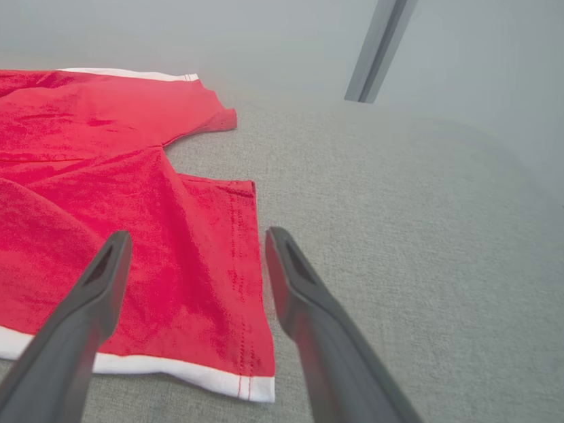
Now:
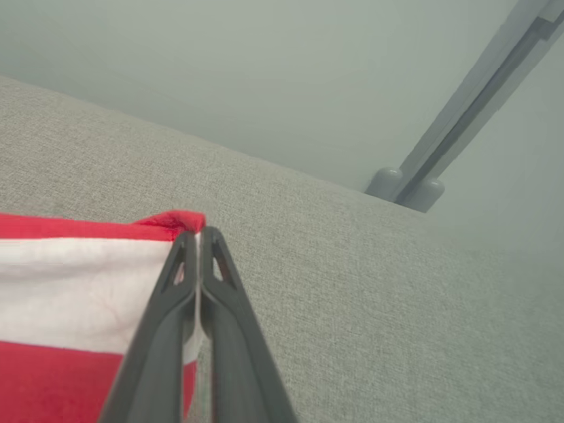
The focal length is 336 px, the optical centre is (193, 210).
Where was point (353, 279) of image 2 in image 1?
[266, 109]
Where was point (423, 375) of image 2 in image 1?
[303, 133]
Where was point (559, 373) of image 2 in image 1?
[385, 133]
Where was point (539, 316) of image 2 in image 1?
[377, 117]
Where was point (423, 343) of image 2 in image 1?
[304, 125]
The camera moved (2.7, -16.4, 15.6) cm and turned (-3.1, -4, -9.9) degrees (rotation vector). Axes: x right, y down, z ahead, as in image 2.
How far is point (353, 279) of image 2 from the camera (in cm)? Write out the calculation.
Match in image 1: (266, 109)
Lens distortion: small
Corrected for the turn = (266, 109) rotated by (3.1, 4, 9.9) degrees = (311, 103)
Shift in y = 103 - 279 = -176 px
Pixels from centre = 103 - 210 = -107 px
Depth = (focal length · move down - pixels from centre · move ahead) / shift = (336 · (-16.4) - (-107) · 15.6) / (-176) = (-5510.4 - (-1669.2)) / (-176) = -3841.2 / (-176) = 21.8 cm
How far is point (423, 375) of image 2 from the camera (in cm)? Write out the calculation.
Match in image 1: (303, 133)
Lens distortion: small
Corrected for the turn = (303, 133) rotated by (3.1, 4, 9.9) degrees = (345, 134)
Shift in y = 134 - 375 = -241 px
Pixels from centre = 134 - 210 = -76 px
Depth = (focal length · move down - pixels from centre · move ahead) / shift = (336 · (-16.4) - (-76) · 15.6) / (-241) = (-5510.4 - (-1185.6)) / (-241) = -4324.8 / (-241) = 17.9 cm
